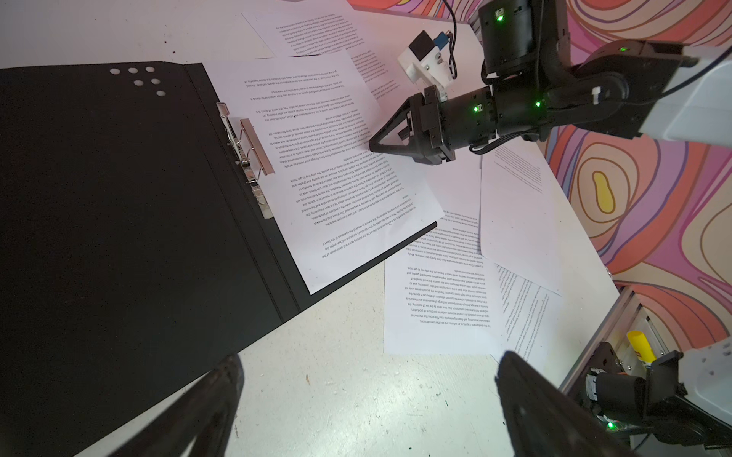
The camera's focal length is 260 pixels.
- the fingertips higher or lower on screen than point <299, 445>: higher
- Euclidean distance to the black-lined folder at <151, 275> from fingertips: 23.4 cm
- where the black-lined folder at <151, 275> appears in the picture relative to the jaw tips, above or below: above
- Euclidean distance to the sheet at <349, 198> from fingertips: 26.3 cm
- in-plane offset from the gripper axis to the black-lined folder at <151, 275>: 19.1 cm left / 5.3 cm down
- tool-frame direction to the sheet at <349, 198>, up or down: down
